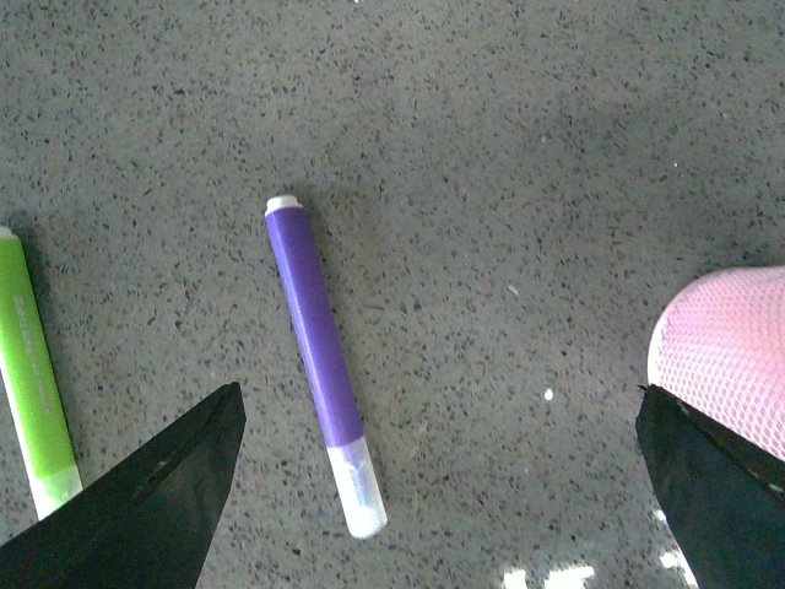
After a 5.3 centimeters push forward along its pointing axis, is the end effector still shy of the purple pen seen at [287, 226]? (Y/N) Y
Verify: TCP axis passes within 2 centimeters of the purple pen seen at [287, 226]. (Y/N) N
